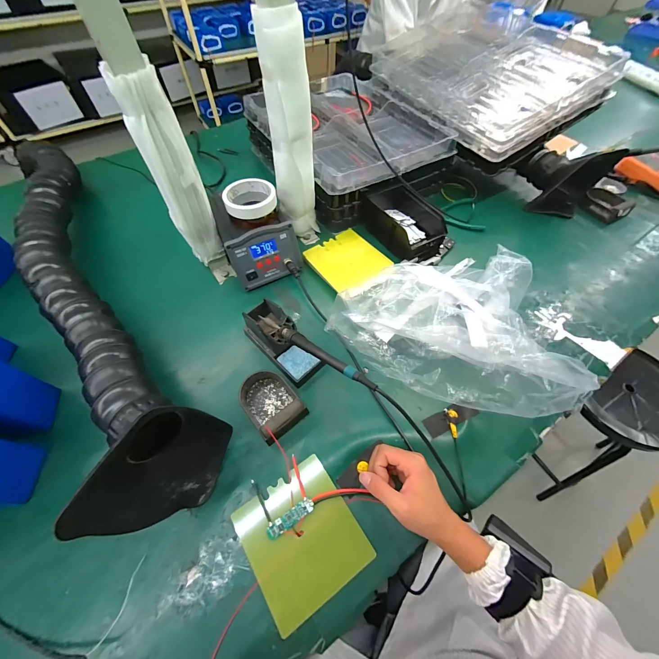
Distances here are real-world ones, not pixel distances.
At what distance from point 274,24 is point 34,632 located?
31.31 inches

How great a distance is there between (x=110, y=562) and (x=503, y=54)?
4.202 feet

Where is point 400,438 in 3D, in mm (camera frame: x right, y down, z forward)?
(105, 160, 429)

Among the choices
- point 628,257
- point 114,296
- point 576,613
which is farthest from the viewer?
point 114,296

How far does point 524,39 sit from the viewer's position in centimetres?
77.3

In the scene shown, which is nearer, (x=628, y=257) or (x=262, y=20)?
(x=262, y=20)

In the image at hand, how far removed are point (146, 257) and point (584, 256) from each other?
1.227m

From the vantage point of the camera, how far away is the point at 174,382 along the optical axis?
0.489 m

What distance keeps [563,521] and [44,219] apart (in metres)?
1.781

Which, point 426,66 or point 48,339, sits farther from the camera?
point 426,66

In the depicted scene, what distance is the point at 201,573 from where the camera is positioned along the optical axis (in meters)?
0.362

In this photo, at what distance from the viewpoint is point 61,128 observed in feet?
6.399

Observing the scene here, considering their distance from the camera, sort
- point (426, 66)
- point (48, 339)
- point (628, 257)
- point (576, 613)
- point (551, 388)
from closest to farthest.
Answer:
point (576, 613) → point (551, 388) → point (48, 339) → point (628, 257) → point (426, 66)

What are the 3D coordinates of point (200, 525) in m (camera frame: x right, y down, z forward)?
(-0.171, 0.261, 0.387)

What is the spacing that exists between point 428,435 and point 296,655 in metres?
0.294

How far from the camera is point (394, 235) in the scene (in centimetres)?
61.3

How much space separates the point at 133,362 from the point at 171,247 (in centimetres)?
75.2

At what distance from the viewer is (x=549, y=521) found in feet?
3.601

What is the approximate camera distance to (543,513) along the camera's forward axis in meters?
1.111

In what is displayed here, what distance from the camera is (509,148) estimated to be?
644mm

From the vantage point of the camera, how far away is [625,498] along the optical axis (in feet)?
3.602

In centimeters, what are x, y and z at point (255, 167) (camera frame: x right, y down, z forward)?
(-23.0, -50.7, 90.9)
